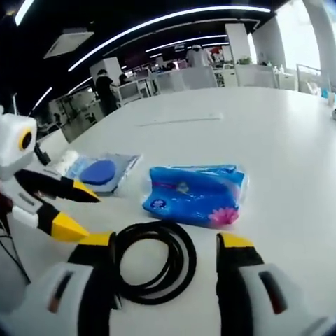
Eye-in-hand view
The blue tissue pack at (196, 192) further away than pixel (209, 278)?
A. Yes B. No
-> A
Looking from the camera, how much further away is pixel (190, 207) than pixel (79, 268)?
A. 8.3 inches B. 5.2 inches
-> B
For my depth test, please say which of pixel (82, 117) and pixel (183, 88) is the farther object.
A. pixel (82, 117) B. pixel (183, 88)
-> A
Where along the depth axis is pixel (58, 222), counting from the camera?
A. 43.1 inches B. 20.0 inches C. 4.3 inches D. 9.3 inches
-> C
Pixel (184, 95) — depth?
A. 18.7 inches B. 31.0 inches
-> B
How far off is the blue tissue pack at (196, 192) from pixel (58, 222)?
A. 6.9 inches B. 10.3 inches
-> A
